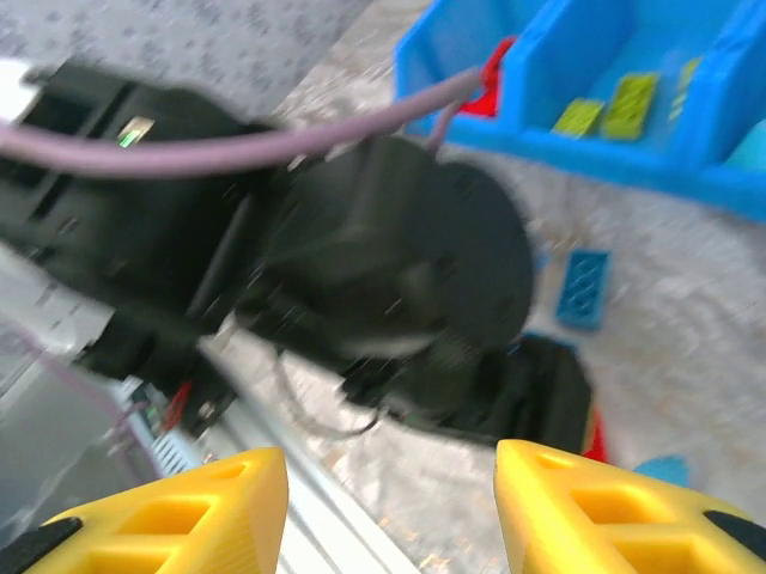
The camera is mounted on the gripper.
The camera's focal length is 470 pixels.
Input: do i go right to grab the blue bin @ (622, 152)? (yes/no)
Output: yes
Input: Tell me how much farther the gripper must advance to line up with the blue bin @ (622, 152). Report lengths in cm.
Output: 31 cm
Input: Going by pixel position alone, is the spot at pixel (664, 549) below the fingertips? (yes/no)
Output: yes
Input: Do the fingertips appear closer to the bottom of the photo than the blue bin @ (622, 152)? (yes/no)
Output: yes
